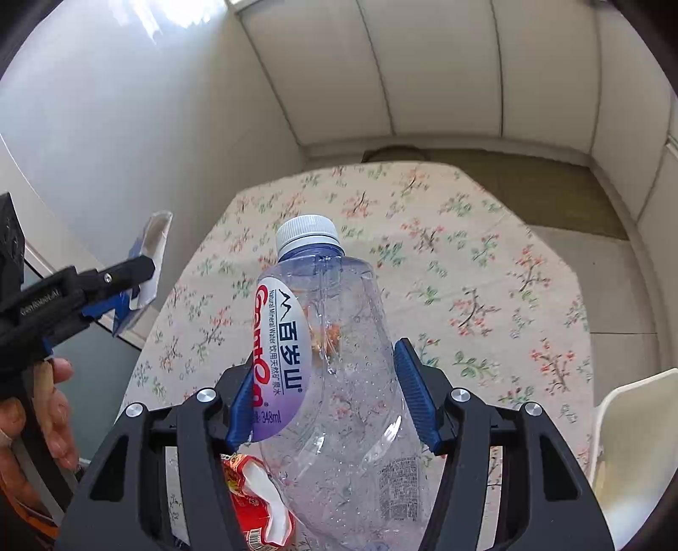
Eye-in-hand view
Give the depth of the spot at pixel (549, 345) relative to the camera. roughly 7.3 inches
Report the point-to-point distance between the spot at pixel (549, 345) and the spot at pixel (326, 125). roughly 38.8 inches
How far away does the spot at pixel (326, 125) sit from the point where this was shot? roughly 34.6 inches
If you stretched a string from the spot at pixel (266, 137) straight to the spot at pixel (420, 85), how long would it be? roughly 21.9 inches
How far is the spot at pixel (262, 145) from the spot at pixel (148, 333)? roughly 27.4 inches
What's the z-distance of the spot at pixel (262, 145) from the camera? roughly 30.9 inches
What's the distance from my viewpoint to the spot at pixel (498, 474)? roughly 5.6 inches
